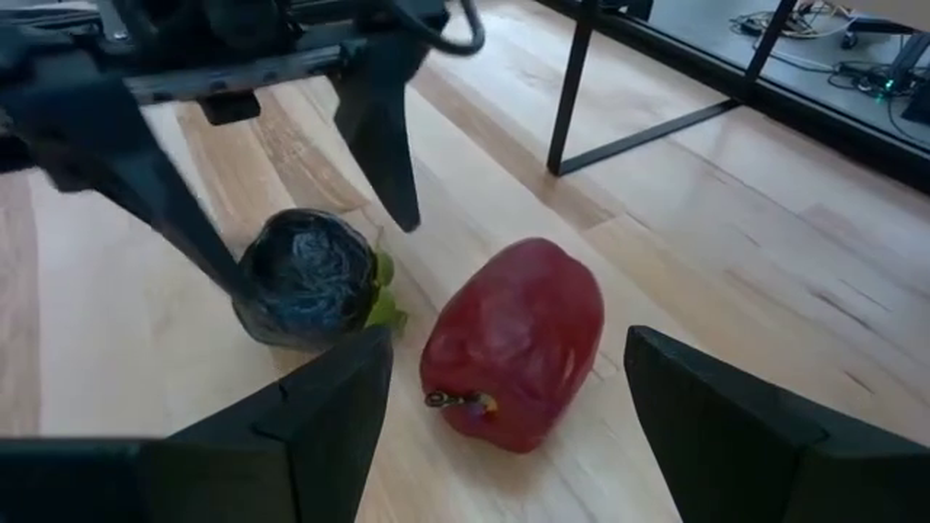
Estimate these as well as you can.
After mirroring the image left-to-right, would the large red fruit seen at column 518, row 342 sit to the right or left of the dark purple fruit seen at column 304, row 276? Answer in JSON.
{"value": "left"}
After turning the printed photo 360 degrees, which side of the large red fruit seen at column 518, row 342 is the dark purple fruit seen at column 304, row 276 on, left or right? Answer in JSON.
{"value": "left"}
